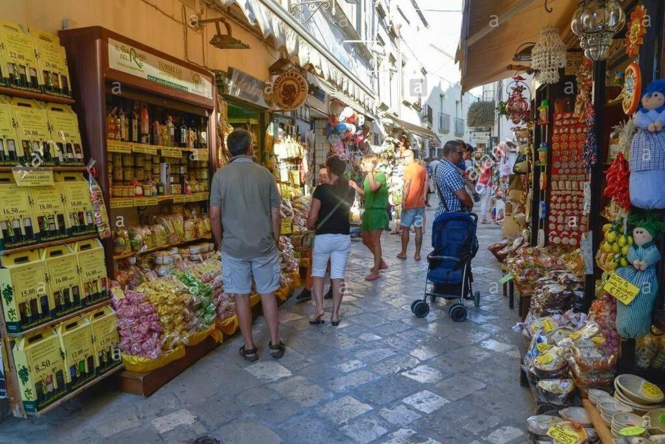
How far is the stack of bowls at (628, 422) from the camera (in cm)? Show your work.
Opposite edges: (611, 432), (645, 421)
Real size ~ 16.8 cm
Size in the image = sqrt((645 - 611)**2 + (432 - 421)**2) = 36 px
Focal length ~ 510 px
Distance from the camera = focal length * real size / size in the image = 510 * 16.8 / 36 = 238.0 cm
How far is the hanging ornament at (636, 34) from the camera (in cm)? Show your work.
Opposite edges: (642, 4), (630, 57)
Real size ~ 28.4 cm
Size in the image = sqrt((642 - 630)**2 + (57 - 4)**2) = 54 px
Distance from the camera = focal length * real size / size in the image = 510 * 28.4 / 54 = 268.2 cm
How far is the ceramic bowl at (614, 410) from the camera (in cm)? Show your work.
Opposite edges: (602, 417), (630, 407)
Real size ~ 14.9 cm
Size in the image = sqrt((630 - 602)**2 + (417 - 407)**2) = 30 px
Distance from the camera = focal length * real size / size in the image = 510 * 14.9 / 30 = 253.3 cm
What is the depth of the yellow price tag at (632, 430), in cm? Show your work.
Opposite edges: (618, 431), (646, 430)
Real size ~ 12.5 cm
Size in the image = sqrt((646 - 618)**2 + (431 - 430)**2) = 28 px
Distance from the camera = focal length * real size / size in the image = 510 * 12.5 / 28 = 227.7 cm
